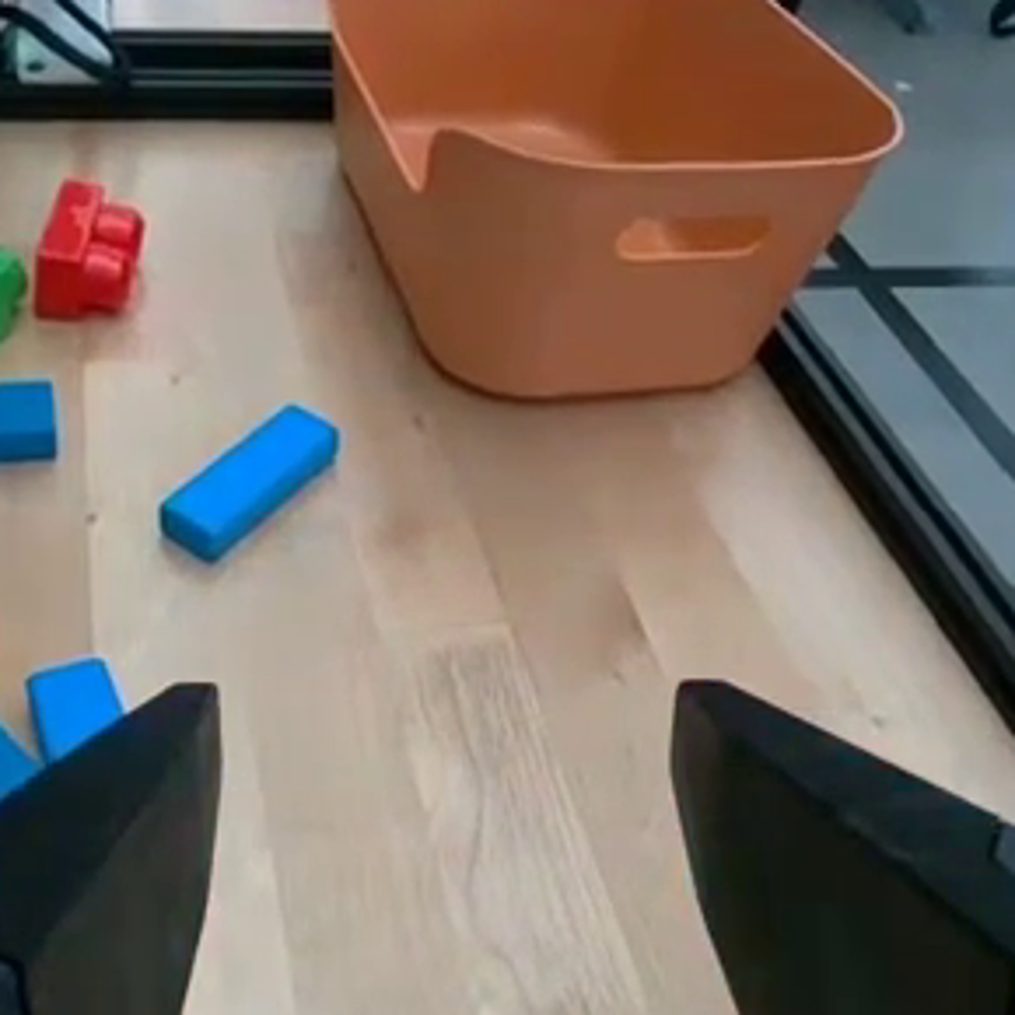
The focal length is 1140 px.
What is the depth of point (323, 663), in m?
0.37
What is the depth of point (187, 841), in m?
0.09
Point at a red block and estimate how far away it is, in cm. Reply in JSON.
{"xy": [96, 229], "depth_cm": 49.0}
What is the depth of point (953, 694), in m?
0.39
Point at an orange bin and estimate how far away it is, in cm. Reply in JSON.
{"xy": [617, 138], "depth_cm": 61.8}
